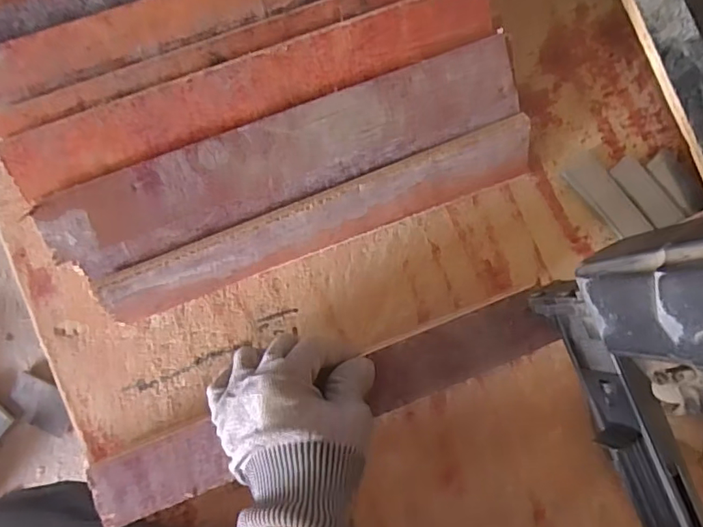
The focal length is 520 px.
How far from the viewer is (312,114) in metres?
0.385

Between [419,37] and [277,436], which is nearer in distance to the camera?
[277,436]

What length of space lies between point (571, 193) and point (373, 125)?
0.207m

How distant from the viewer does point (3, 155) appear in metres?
0.360

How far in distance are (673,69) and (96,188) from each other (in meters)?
0.481

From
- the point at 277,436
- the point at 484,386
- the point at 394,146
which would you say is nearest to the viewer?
the point at 277,436

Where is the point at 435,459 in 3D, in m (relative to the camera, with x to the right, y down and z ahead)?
(0.075, 0.174, 0.460)

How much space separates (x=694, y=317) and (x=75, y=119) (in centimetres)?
39.4

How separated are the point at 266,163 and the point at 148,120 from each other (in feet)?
0.291

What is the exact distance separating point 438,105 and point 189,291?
249 mm

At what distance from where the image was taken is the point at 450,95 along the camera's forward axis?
0.399m

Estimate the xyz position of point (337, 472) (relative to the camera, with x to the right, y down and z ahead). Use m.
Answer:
(-0.009, 0.131, 0.324)

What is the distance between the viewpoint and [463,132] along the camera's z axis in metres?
0.429

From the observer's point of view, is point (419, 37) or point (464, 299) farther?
point (464, 299)

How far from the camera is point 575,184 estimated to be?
47.8 cm

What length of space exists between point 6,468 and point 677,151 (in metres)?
1.243

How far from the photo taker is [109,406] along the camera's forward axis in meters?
0.451

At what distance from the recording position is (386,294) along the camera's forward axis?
46.7cm

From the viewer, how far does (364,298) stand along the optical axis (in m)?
0.465

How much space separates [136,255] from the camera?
1.360 ft

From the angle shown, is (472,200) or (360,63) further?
(472,200)

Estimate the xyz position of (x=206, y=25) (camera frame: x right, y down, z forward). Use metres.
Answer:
(-0.105, -0.173, 0.378)

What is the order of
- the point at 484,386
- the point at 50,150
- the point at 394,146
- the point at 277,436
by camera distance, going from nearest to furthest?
the point at 277,436 → the point at 50,150 → the point at 394,146 → the point at 484,386
